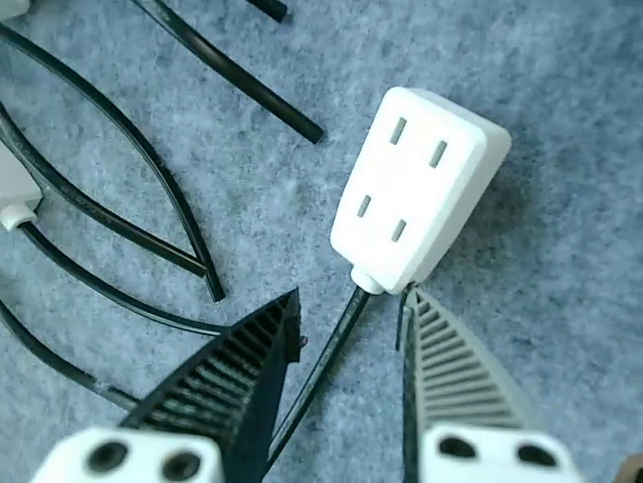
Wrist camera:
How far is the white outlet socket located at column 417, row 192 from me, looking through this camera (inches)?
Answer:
4 in
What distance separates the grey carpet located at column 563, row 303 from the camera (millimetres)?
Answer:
125 mm
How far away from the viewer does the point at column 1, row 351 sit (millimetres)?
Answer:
216 mm
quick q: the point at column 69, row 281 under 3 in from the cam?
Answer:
no
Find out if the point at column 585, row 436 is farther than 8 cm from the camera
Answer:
yes
